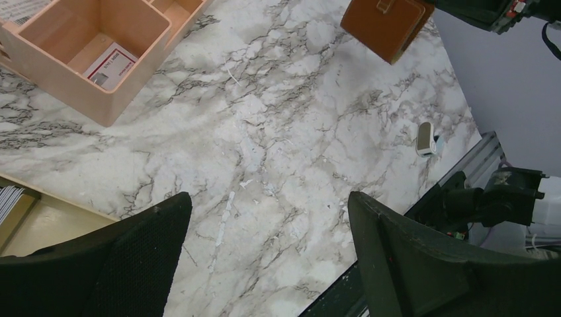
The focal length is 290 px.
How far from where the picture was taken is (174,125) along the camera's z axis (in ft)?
1.018

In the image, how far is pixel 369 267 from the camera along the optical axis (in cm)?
11.8

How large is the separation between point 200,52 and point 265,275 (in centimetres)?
27.6

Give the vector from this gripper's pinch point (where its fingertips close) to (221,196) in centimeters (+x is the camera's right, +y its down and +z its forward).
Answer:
(-6.3, 2.0, 17.5)

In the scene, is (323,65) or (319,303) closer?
(319,303)

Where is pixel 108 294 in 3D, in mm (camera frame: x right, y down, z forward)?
(-48, 36, 78)

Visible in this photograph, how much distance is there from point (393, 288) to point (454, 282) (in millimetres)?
36

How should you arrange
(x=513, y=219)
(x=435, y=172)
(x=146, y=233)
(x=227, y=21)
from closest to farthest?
(x=146, y=233)
(x=227, y=21)
(x=513, y=219)
(x=435, y=172)

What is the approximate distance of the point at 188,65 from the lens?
1.084ft

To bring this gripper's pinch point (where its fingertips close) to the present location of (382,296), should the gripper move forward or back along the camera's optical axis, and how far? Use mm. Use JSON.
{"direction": "back", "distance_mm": 45}

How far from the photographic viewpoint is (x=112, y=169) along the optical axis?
272mm

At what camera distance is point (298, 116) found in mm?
404

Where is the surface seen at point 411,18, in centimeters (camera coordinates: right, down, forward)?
(15.1, -17.0, 33.6)

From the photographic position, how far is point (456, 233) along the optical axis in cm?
54.3

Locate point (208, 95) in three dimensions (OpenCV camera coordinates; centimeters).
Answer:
(-8.9, -7.9, 33.7)

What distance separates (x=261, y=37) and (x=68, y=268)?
383 millimetres

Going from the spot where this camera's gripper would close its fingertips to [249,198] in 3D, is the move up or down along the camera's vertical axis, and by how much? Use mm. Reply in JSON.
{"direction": "down", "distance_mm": 25}

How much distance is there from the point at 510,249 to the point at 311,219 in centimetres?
54.0

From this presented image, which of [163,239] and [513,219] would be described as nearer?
[163,239]

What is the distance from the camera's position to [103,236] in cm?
8.7

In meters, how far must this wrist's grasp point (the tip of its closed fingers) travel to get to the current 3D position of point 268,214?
0.208

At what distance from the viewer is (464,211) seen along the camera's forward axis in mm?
501

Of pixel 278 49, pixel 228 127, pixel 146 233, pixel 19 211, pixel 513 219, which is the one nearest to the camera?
pixel 146 233

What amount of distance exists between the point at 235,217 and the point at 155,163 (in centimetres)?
10.5

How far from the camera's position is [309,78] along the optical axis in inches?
16.81

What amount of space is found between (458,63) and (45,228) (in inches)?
33.06

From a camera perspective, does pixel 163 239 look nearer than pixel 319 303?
Yes
